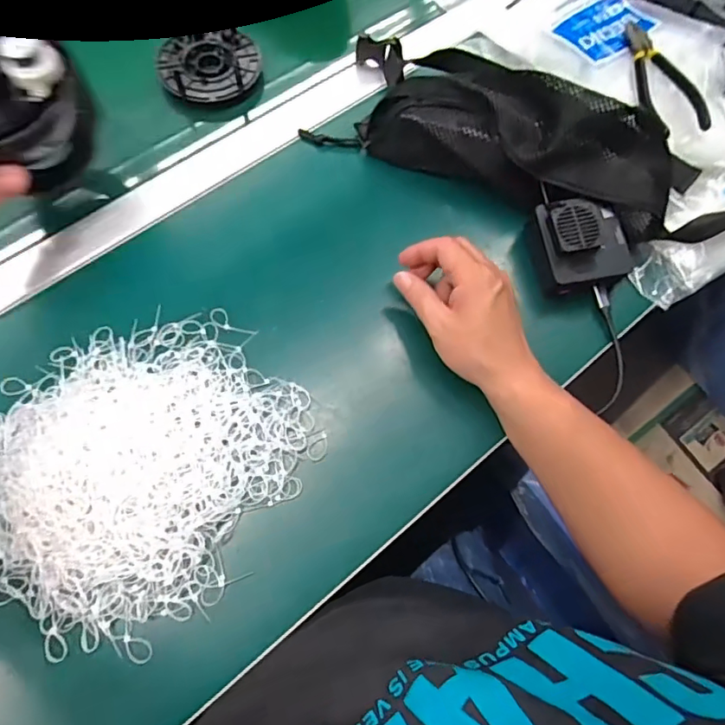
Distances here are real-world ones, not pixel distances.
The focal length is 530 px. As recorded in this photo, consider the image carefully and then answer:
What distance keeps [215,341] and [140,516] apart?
0.491ft

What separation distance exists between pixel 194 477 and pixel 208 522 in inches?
1.38

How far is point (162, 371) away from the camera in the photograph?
42.6cm

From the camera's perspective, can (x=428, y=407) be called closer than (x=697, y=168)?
Yes

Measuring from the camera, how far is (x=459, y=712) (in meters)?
0.250

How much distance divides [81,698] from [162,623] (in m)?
0.064

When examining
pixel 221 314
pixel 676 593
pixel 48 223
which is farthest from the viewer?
pixel 48 223

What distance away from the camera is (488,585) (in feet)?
1.829

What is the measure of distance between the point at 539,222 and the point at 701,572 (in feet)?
0.974

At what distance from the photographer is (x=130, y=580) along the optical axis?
375 millimetres

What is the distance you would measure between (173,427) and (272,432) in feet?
0.242

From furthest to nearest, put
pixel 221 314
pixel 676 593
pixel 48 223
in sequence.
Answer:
pixel 48 223 > pixel 221 314 > pixel 676 593

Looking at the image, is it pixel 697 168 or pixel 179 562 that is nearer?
pixel 179 562

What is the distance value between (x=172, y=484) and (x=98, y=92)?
38.9 centimetres

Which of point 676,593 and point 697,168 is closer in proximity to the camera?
point 676,593

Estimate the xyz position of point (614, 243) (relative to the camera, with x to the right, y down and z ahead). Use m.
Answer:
(0.221, -0.104, 0.466)

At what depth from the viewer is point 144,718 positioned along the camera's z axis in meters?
0.354

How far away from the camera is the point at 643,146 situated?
1.586 ft

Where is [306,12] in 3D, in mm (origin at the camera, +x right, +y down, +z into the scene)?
(-70, -441, 671)

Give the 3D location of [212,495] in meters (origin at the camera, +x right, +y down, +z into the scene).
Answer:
(-0.111, 0.099, 0.395)

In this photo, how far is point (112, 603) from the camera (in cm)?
37.1

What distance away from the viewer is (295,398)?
435mm

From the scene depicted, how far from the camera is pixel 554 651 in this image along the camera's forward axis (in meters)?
0.280
